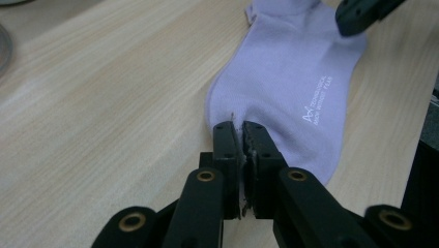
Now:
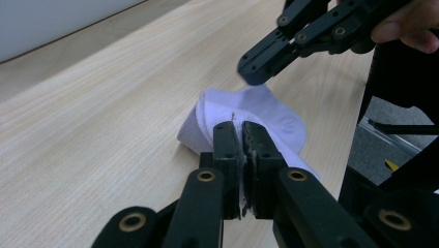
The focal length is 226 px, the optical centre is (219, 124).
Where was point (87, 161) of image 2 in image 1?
[114, 101]
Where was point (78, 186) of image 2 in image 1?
[105, 125]
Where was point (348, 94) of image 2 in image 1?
[427, 32]
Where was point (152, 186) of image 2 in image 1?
[185, 129]
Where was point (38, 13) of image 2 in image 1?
out of view
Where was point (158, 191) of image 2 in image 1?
[192, 134]
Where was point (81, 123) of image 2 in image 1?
[107, 62]
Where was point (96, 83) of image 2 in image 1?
[123, 21]
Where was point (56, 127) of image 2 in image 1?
[82, 66]
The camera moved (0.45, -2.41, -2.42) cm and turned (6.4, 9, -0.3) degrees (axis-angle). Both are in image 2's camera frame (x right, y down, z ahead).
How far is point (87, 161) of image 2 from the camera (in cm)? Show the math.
In image 1: (114, 101)
Lens distortion: small
With the camera's turn undone = (114, 101) rotated by (-6.4, -9, 0.3) degrees = (68, 125)
Shift in y = 125 − 161 = -36 px
Pixels from centre = 125 − 124 = 1 px
Depth = (focal length × move down − pixels from centre × move ahead) / shift = (226 × (-2.41) − 1 × (-2.42)) / (-36) = (-544.66 − (-2.42)) / (-36) = -542.24 / (-36) = 15.1 cm
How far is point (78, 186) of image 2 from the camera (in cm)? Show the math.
In image 1: (105, 125)
Lens distortion: small
With the camera's turn undone = (105, 125) rotated by (-6.4, -9, 0.3) degrees = (55, 151)
Shift in y = 151 − 186 = -35 px
Pixels from centre = 151 − 124 = 27 px
Depth = (focal length × move down − pixels from centre × move ahead) / shift = (226 × (-2.41) − 27 × (-2.42)) / (-35) = (-544.66 − (-65.34)) / (-35) = -479.32 / (-35) = 13.7 cm
